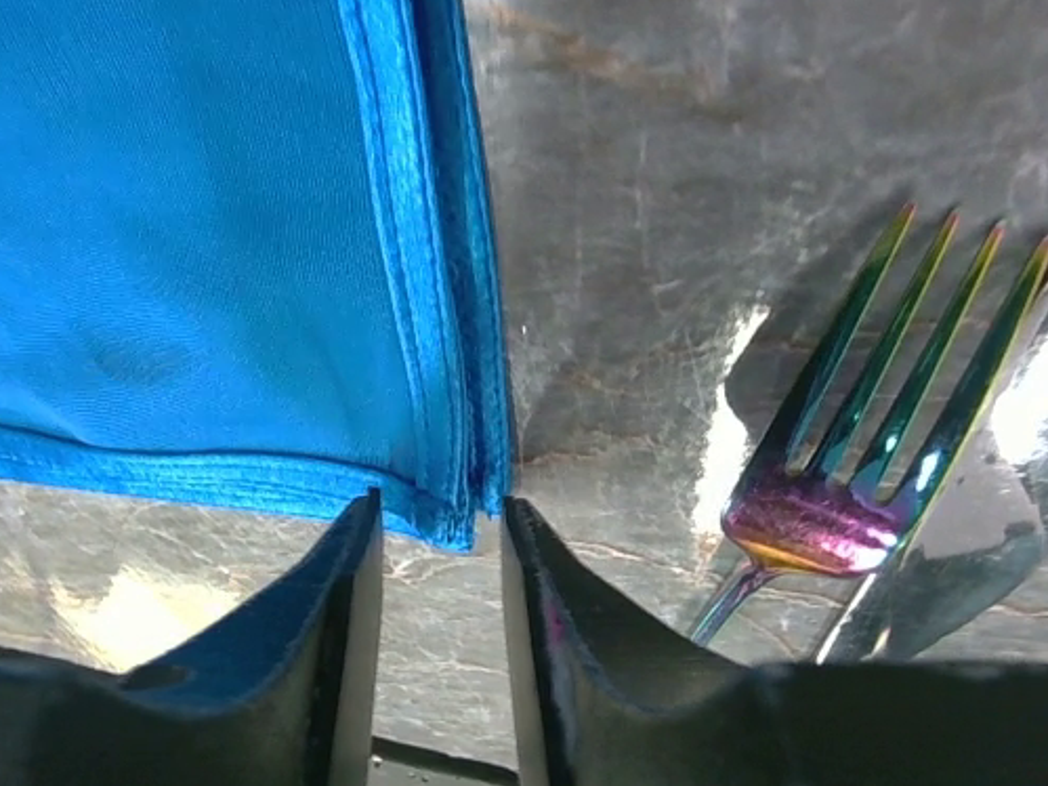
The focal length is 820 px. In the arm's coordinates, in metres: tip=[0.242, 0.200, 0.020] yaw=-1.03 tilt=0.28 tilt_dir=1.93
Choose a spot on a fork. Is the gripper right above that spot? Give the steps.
Fork: at (794, 518)
Where the gripper would land: (446, 500)
Error right in the image ≈ 0.055 m
Error up in the image ≈ 0.023 m (measured parallel to the ground, though from here the point appears below the landing spot)
Image right, in the arm's axes = (cos(yaw), sin(yaw)) = (cos(-1.03), sin(-1.03)) = (0.515, -0.857)
Image up, in the arm's axes = (-sin(yaw), cos(yaw)) = (0.857, 0.515)
Move = error right * image right + error up * image up = 0.055 * (0.515, -0.857) + 0.023 * (0.857, 0.515) = (0.048, -0.035) m
New position = tip + move = (0.242, 0.200) + (0.048, -0.035) = (0.290, 0.165) m
Distance to move = sqrt(0.048^2 + (-0.035)^2) = 0.059 m
Lined up (within 0.02 m)? 0.059 >= 0.02, so no
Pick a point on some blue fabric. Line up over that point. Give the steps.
Blue fabric: at (135, 198)
Where the gripper would land: (446, 500)
Error right in the image ≈ -0.050 m
Error up in the image ≈ 0.053 m
Image right, in the arm's axes = (cos(yaw), sin(yaw)) = (cos(-1.03), sin(-1.03)) = (0.515, -0.857)
Image up, in the arm's axes = (-sin(yaw), cos(yaw)) = (0.857, 0.515)
Move = error right * image right + error up * image up = -0.050 * (0.515, -0.857) + 0.053 * (0.857, 0.515) = (0.020, 0.070) m
New position = tip + move = (0.242, 0.200) + (0.020, 0.070) = (0.262, 0.270) m
Distance to move = sqrt(0.020^2 + 0.070^2) = 0.073 m
Lined up before the move (within 0.02 m)? 0.073 >= 0.02, so no
